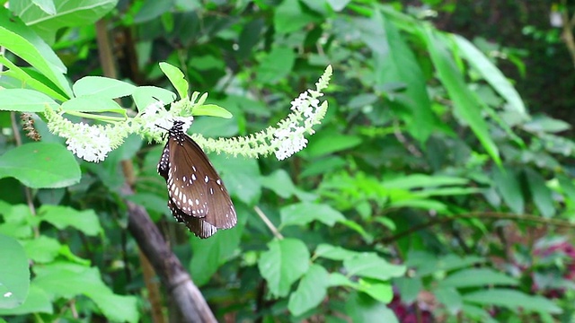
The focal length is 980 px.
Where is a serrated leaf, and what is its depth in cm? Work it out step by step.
Pixel: (102, 87)
Edges: (72, 86), (135, 89)
Apparent size = √((135 − 72)² + (89 − 86)²) = 63 px
Actual size ≈ 2.9 cm
Distance = focal length × actual size / apparent size = 980 × 2.9 / 63 = 45.1 cm
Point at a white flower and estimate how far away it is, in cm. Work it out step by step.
Pixel: (88, 142)
Edges: (61, 132), (109, 152)
Apparent size = √((109 − 61)² + (152 − 132)²) = 52 px
Actual size ≈ 2.3 cm
Distance = focal length × actual size / apparent size = 980 × 2.3 / 52 = 43.3 cm
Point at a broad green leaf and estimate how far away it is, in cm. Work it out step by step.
Pixel: (458, 91)
Edges: (424, 28), (498, 162)
Apparent size = √((498 − 424)² + (162 − 28)²) = 153 px
Actual size ≈ 15.0 cm
Distance = focal length × actual size / apparent size = 980 × 15.0 / 153 = 96.1 cm
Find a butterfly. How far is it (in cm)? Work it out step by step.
Pixel: (194, 186)
Edges: (168, 129), (215, 232)
Apparent size = √((215 − 168)² + (232 − 129)²) = 113 px
Actual size ≈ 5.5 cm
Distance = focal length × actual size / apparent size = 980 × 5.5 / 113 = 47.7 cm
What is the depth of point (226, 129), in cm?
83.9
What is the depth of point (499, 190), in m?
1.263
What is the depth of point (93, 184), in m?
0.859
